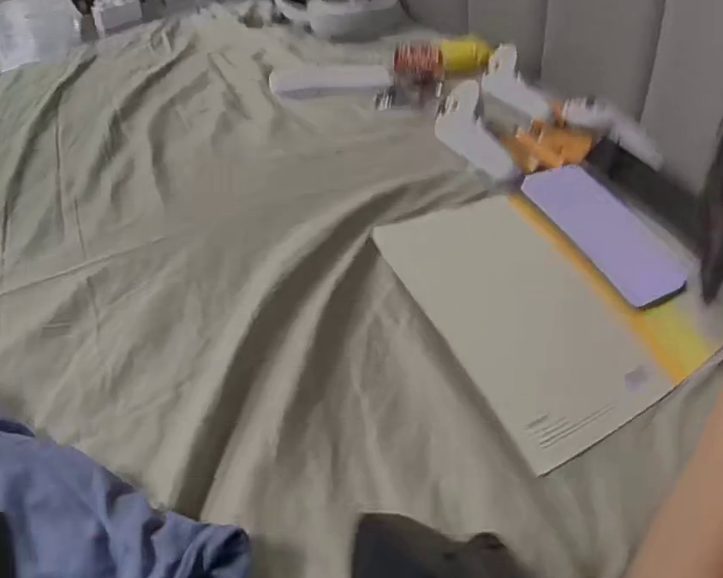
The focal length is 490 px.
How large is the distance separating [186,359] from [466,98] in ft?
1.232

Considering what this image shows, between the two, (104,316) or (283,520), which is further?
(104,316)

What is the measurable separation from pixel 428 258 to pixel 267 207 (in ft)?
0.452

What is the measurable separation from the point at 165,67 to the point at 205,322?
533 millimetres

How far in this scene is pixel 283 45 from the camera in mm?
703

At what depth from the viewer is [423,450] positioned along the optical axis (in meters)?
0.260

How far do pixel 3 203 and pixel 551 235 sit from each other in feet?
1.692

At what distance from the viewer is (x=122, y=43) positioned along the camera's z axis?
2.567 feet

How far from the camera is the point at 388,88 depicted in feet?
1.881

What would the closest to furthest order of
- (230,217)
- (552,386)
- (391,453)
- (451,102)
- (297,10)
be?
(391,453)
(552,386)
(230,217)
(451,102)
(297,10)

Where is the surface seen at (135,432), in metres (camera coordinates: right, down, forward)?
(-0.123, 0.082, 0.244)

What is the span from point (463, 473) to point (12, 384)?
28.3cm

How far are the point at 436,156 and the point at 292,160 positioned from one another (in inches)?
5.55

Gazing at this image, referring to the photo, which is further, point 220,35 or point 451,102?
point 220,35

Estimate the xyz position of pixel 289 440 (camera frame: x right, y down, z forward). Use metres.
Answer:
(-0.036, 0.081, 0.254)

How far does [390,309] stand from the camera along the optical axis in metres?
0.329

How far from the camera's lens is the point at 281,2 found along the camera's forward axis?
2.458ft

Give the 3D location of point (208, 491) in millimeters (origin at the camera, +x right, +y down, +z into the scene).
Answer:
(-73, 105, 226)

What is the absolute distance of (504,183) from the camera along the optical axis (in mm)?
442

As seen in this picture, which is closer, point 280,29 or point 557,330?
point 557,330

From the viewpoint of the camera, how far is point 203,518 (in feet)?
0.710

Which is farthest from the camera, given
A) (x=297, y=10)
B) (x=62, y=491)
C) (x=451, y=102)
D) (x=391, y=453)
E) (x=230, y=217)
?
(x=297, y=10)

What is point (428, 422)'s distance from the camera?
273 mm
